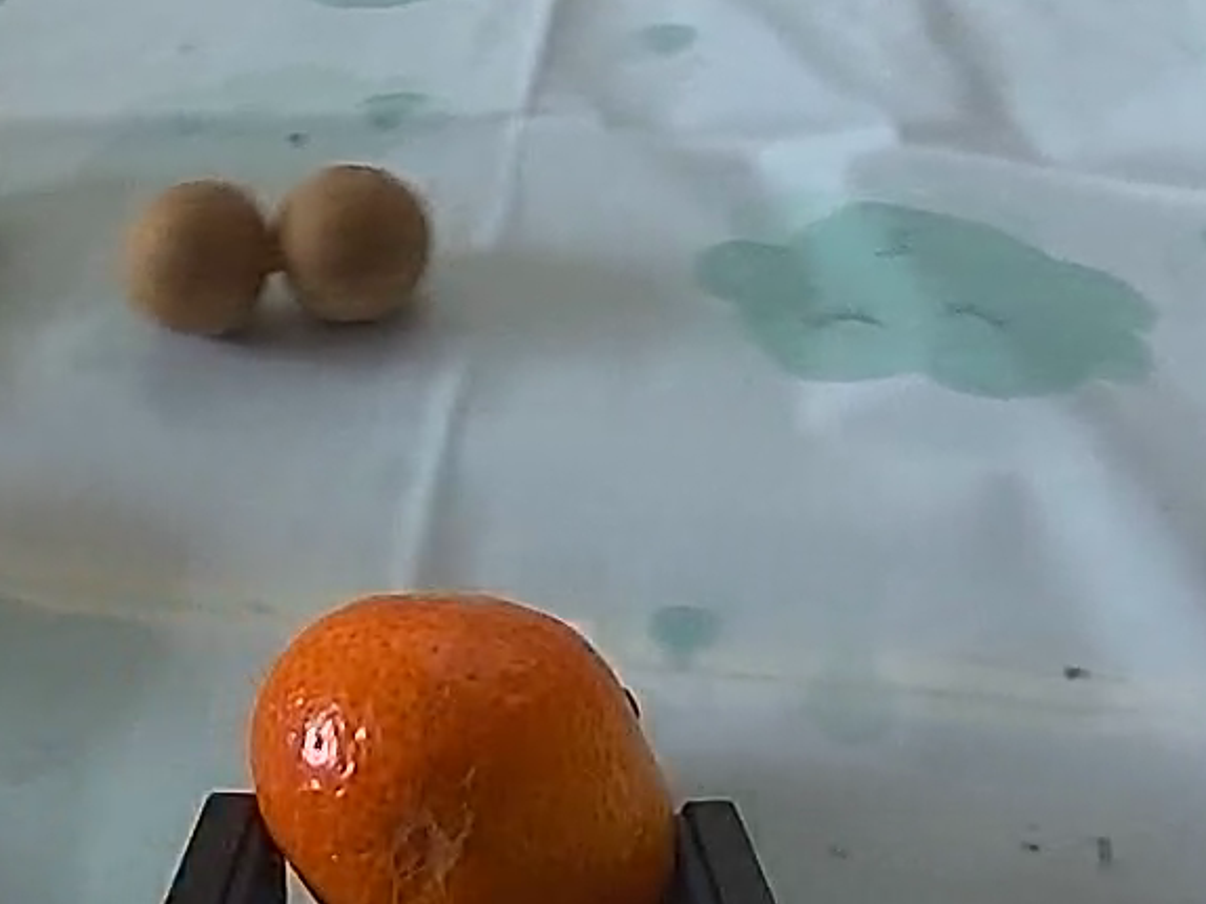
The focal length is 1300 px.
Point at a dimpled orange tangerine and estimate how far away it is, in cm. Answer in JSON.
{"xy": [463, 799], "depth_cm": 9.5}
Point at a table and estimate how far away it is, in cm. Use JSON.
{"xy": [1093, 337], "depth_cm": 17.5}
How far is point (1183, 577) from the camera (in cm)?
14.6
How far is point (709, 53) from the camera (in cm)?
23.3
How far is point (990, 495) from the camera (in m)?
0.158
